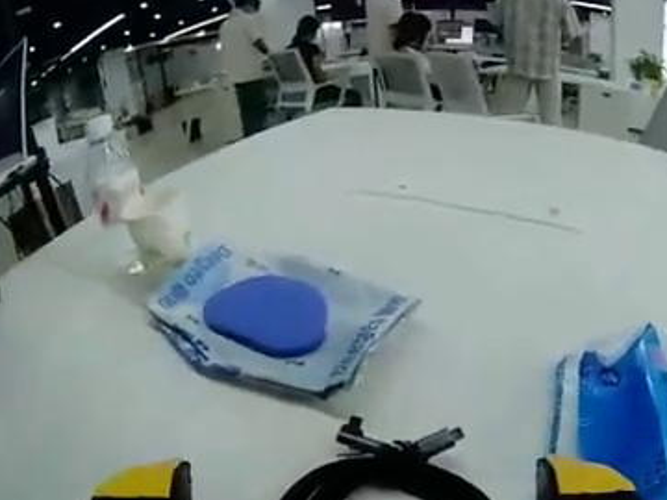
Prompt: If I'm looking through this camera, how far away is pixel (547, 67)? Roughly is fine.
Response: Around 84 inches.

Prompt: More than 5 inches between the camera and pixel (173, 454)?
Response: yes

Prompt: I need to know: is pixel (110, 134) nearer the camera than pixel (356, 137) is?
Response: yes

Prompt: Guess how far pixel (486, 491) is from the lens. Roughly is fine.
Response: Somewhere near 6 inches.

